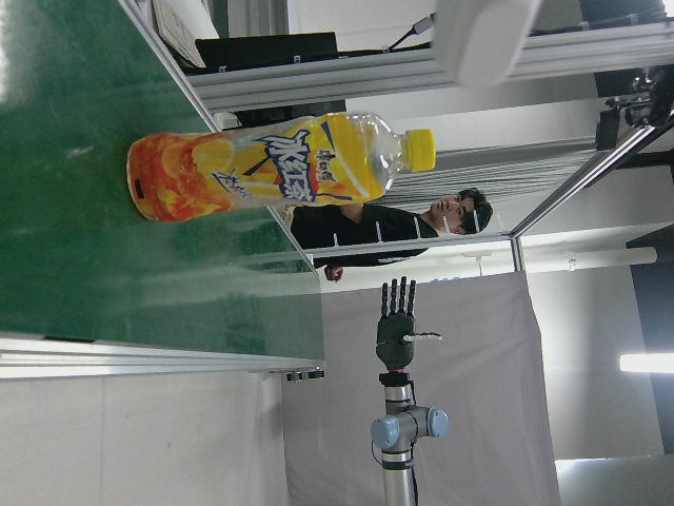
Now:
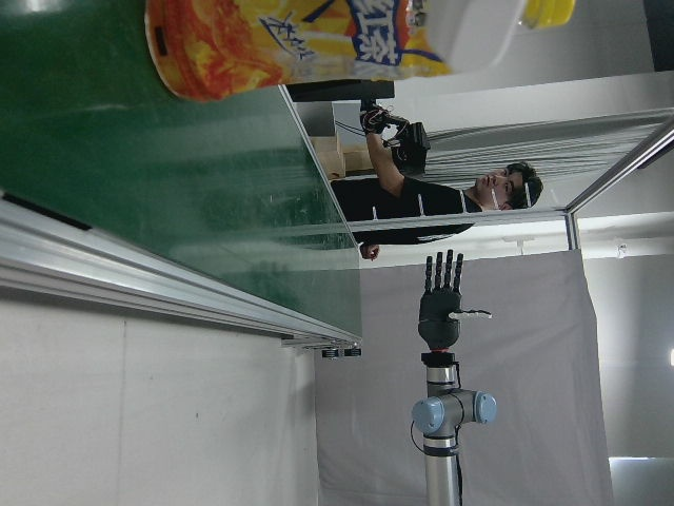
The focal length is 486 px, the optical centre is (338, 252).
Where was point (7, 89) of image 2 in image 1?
[46, 269]
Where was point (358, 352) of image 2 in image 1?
[321, 374]
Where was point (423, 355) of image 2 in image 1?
[381, 376]
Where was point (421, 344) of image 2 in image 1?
[380, 364]
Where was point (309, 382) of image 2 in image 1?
[276, 403]
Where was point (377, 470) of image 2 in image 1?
[343, 485]
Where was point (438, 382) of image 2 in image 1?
[395, 400]
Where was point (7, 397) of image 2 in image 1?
[8, 445]
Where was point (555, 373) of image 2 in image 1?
[505, 386]
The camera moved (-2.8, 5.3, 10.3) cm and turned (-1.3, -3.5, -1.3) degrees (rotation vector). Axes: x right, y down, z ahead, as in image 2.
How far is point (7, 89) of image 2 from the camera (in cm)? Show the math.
Match in image 1: (46, 269)
Lens distortion: small
Without the rotation = (46, 269) rotated by (1.3, 3.5, 1.3) degrees = (85, 252)
Shift in y = 252 - 89 = 163 px
Pixels from centre = 252 - 252 = 0 px
Depth = (focal length * move down - pixels from centre * move ahead) / shift = (486 * 5.3 - 0 * 10.3) / 163 = (2575.8 - 0) / 163 = 2575.8 / 163 = 15.8 cm
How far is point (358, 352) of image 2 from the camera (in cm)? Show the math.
Match in image 1: (321, 374)
Lens distortion: small
Without the rotation = (321, 374) rotated by (1.3, 3.5, 1.3) degrees = (348, 362)
Shift in x = 348 - 358 = -10 px
Pixels from centre = 348 - 338 = 10 px
Depth = (focal length * move right - pixels from centre * move ahead) / shift = (486 * (-2.8) - 10 * 10.3) / (-10) = (-1360.8 - 103) / (-10) = -1463.8 / (-10) = 146.4 cm
